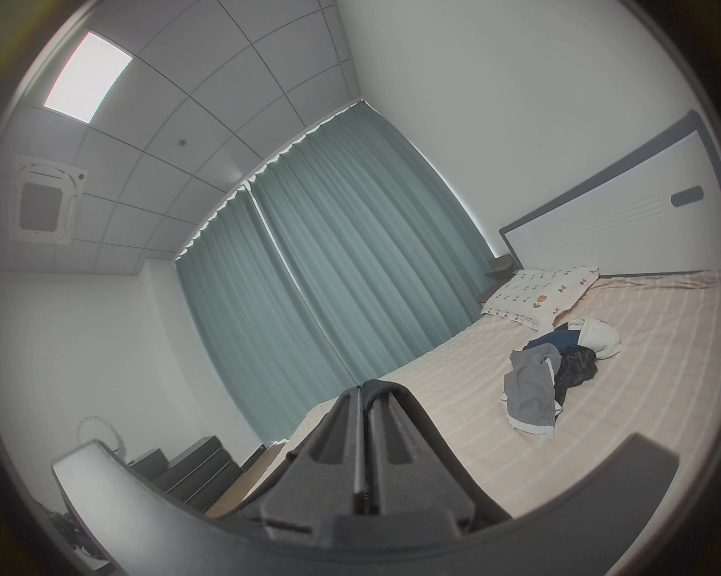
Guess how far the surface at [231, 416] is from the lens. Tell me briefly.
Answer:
187 cm.
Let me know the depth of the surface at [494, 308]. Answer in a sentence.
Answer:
The camera is 112 cm from the surface at [494, 308].
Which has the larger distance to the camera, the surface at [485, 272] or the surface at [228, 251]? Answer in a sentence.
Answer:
The surface at [228, 251] is more distant.
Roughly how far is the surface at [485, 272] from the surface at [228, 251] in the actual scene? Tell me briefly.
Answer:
roughly 272 cm
